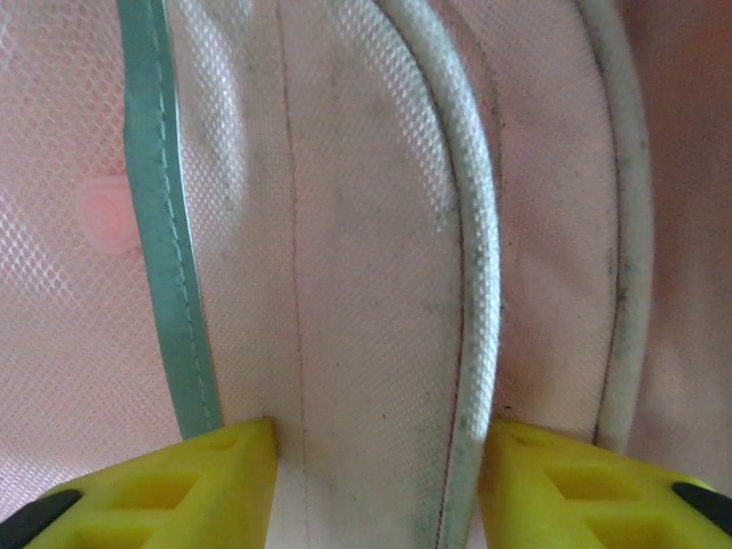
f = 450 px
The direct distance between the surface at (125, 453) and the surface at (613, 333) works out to 113 mm.
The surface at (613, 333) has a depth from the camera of 81 mm.
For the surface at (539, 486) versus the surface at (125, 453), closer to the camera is the surface at (539, 486).
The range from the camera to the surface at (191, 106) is 75 mm.
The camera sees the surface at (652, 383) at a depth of 93 mm.
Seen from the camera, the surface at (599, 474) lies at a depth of 70 mm.
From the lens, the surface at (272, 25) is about 68 mm away.
